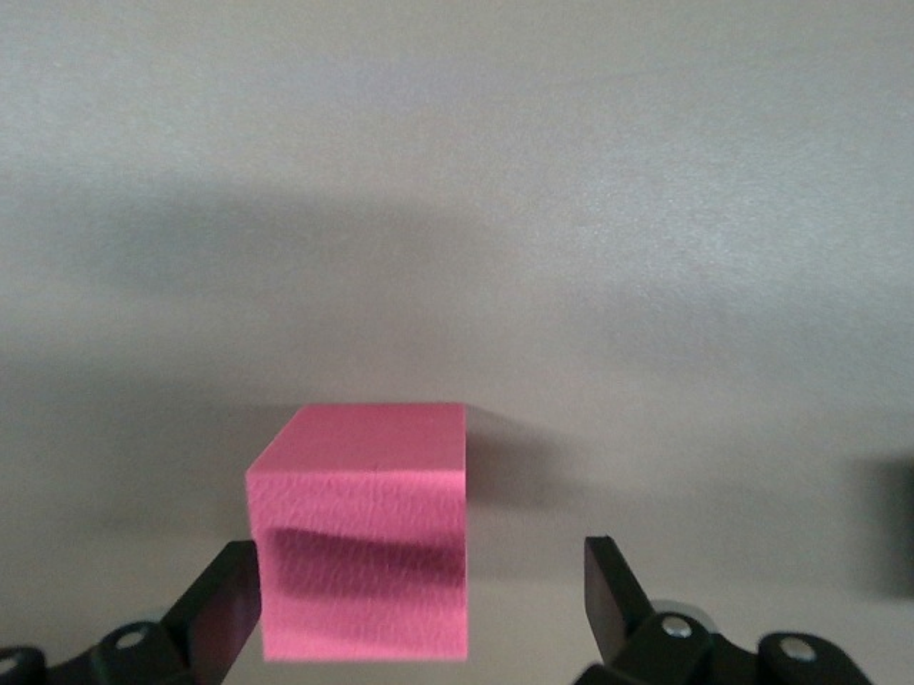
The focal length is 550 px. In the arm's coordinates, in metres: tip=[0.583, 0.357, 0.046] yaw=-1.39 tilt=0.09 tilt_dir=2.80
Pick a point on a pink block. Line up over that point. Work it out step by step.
Pink block: at (357, 491)
Spot straight below the gripper: (424, 545)
Error right in the picture ≈ -0.016 m
Error up in the picture ≈ 0.023 m
Picture right, in the arm's axes = (cos(yaw), sin(yaw)) = (cos(-1.39), sin(-1.39)) = (0.180, -0.984)
Picture up, in the arm's axes = (-sin(yaw), cos(yaw)) = (0.984, 0.180)
Move = error right * picture right + error up * picture up = -0.016 * (0.180, -0.984) + 0.023 * (0.984, 0.180) = (0.020, 0.020) m
New position = tip + move = (0.583, 0.357) + (0.020, 0.020) = (0.603, 0.377) m
Distance to move = sqrt(0.020^2 + 0.020^2) = 0.028 m
Lined up before the move (within 0.02 m)? 0.028 >= 0.02, so no
